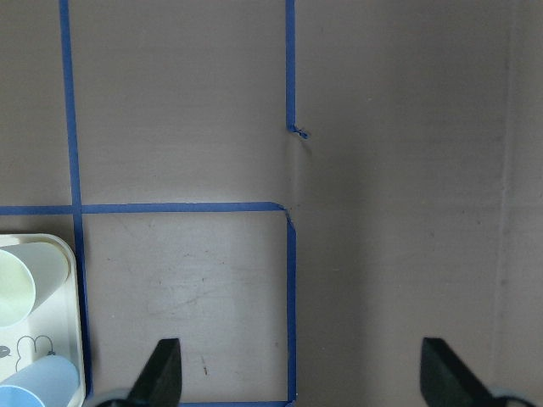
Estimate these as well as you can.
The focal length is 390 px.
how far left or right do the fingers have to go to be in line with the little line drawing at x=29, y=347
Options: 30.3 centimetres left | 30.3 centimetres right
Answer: 30.3 centimetres left
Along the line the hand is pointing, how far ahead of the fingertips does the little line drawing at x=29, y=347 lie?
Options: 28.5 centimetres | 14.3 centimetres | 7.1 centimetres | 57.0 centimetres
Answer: 28.5 centimetres
